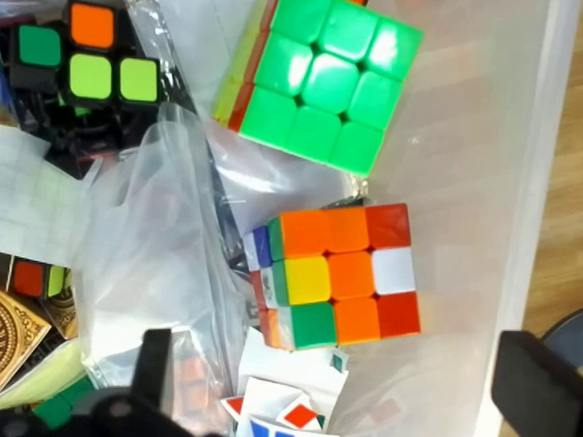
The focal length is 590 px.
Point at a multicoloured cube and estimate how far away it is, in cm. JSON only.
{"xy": [310, 90], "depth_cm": 21.2}
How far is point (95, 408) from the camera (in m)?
0.12
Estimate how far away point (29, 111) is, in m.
0.23
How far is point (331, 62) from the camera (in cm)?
21.0
